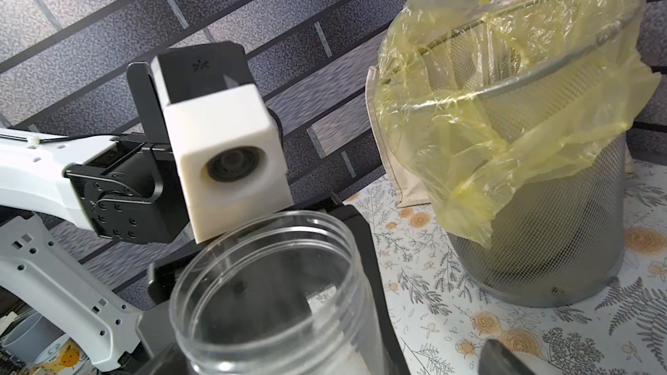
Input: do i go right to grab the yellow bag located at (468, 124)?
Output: Yep
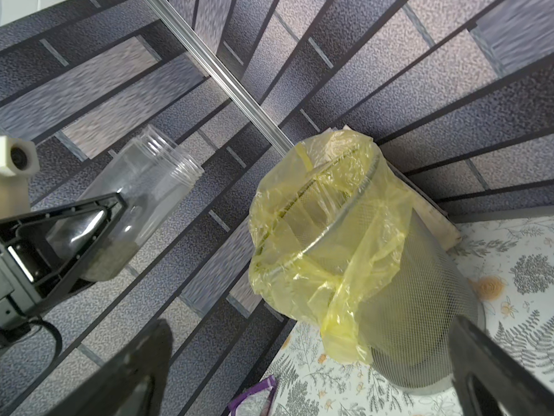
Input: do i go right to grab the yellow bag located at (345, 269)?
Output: Yep
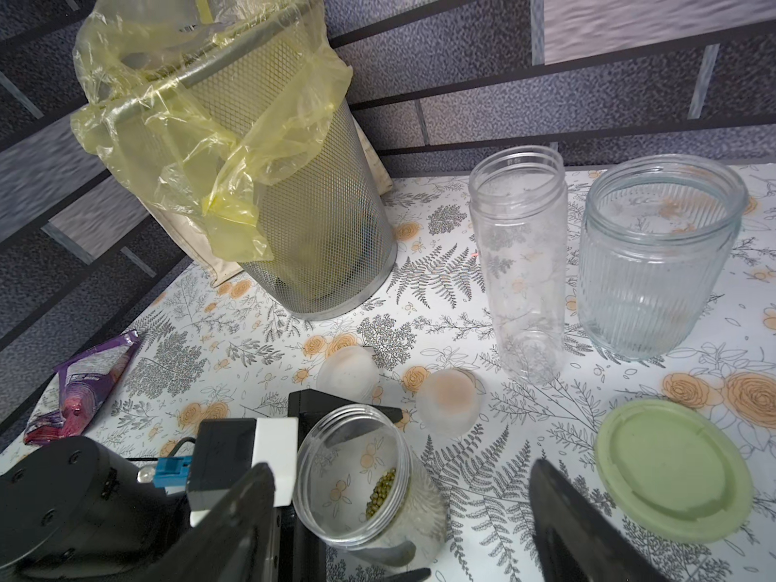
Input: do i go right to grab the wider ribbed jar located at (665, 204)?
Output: Yep
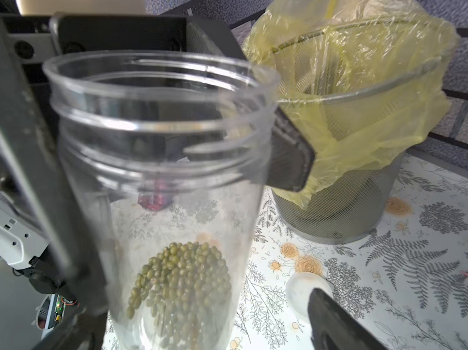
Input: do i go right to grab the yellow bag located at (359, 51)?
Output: Yep
